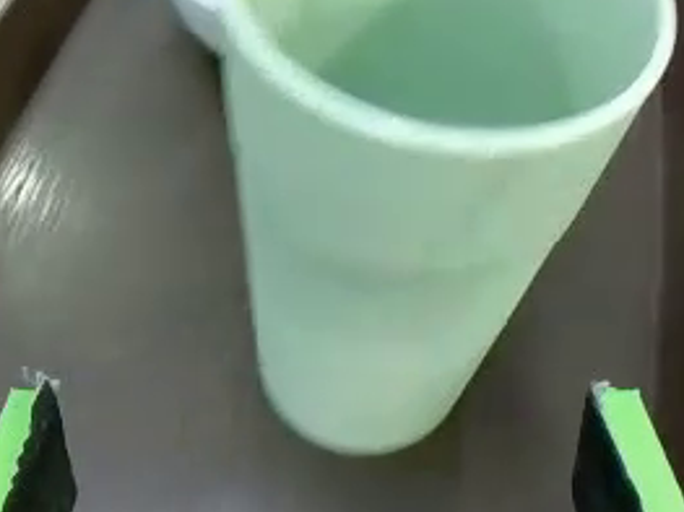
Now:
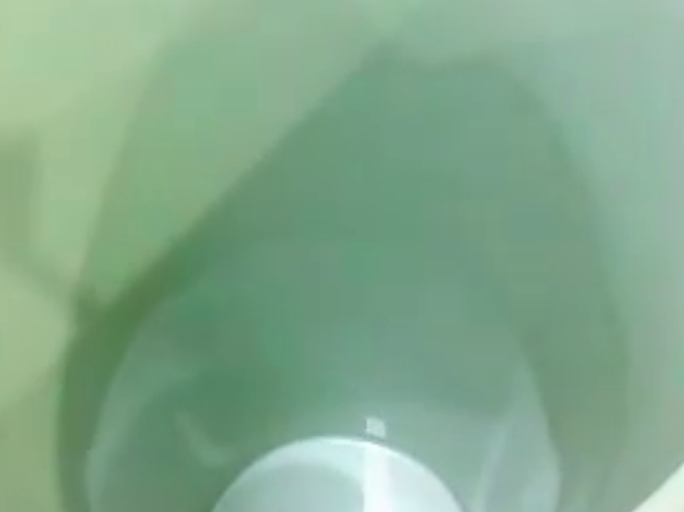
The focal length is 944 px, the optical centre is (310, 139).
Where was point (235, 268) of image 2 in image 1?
hidden
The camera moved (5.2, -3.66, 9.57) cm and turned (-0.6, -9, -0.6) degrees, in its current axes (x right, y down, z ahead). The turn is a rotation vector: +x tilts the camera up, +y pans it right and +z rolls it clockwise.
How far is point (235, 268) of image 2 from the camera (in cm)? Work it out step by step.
Same point in image 1: hidden, so can't triangulate
Depth by eye: about 15.1 cm
